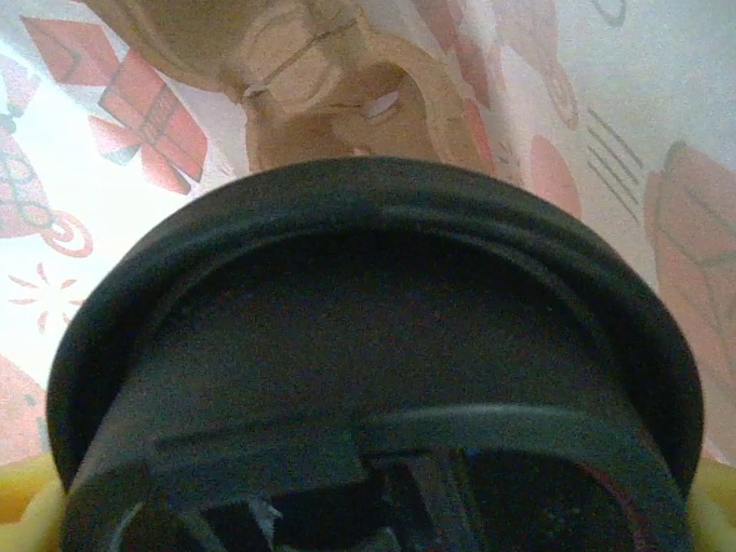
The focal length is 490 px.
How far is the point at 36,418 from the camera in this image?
0.370 ft

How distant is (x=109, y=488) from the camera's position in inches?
2.02

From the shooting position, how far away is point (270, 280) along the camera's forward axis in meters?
0.06

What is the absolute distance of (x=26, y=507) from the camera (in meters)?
0.06

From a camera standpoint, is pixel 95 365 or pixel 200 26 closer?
pixel 95 365

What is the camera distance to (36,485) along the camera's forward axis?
0.07 meters

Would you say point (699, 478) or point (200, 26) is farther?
point (200, 26)

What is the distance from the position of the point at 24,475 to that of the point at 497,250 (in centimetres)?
7.5

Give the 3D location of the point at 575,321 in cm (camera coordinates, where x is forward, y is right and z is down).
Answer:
(6.4, 2.7, 0.6)

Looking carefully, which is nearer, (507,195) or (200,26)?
(507,195)

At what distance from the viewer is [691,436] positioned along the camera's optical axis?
0.213 feet

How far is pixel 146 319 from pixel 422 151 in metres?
0.20

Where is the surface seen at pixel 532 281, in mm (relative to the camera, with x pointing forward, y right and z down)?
(63, 21, 1)

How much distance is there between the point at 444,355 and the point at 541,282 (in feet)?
0.07

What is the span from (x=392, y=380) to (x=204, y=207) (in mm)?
32

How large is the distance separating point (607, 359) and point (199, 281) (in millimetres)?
56

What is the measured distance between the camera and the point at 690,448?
2.59 inches

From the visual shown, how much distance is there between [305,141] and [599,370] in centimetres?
20.0

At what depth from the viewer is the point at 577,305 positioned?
2.53 inches

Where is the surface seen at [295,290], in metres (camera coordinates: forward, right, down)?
(0.058, -0.009, 0.002)

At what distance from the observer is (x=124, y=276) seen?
0.192 ft
